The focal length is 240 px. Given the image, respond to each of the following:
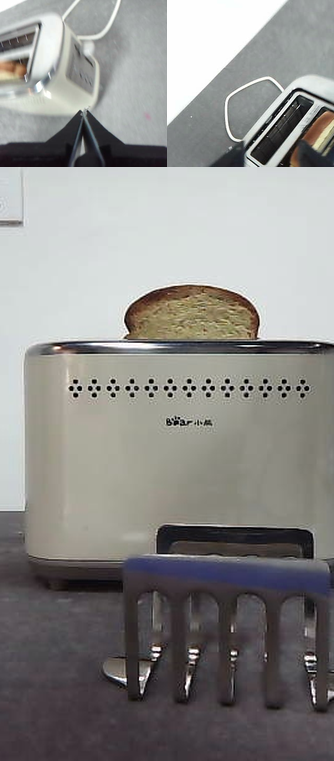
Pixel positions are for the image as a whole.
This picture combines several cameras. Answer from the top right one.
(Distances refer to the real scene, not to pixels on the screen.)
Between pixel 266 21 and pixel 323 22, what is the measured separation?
0.204m

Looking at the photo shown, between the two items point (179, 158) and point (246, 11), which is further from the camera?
point (246, 11)

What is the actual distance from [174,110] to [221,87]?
0.159 metres

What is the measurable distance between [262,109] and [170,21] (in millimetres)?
332

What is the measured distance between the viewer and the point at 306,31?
80.4 cm

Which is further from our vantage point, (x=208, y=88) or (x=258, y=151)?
(x=208, y=88)

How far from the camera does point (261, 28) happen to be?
873 millimetres

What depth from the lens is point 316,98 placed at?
418mm

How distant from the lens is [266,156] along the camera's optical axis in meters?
0.409

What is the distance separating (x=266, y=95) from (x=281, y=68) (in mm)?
107

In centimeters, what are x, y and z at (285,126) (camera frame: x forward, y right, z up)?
(44.3, 6.5, -8.3)

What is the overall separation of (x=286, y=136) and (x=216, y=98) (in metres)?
0.363

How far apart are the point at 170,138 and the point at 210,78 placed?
22.3 centimetres

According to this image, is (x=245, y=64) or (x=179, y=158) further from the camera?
(x=245, y=64)

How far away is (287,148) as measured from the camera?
37.5cm

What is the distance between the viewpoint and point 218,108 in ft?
2.417

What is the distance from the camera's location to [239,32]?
811 millimetres

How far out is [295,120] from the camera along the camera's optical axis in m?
0.460

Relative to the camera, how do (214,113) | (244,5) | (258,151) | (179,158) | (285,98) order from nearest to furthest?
1. (258,151)
2. (285,98)
3. (179,158)
4. (214,113)
5. (244,5)

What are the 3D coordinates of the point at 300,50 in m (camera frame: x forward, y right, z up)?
(0.757, 0.159, 0.105)

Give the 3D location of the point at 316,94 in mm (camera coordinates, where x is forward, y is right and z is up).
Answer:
(417, 119, -18)

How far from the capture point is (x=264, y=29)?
0.890 metres

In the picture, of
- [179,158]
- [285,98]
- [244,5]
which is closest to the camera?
[285,98]
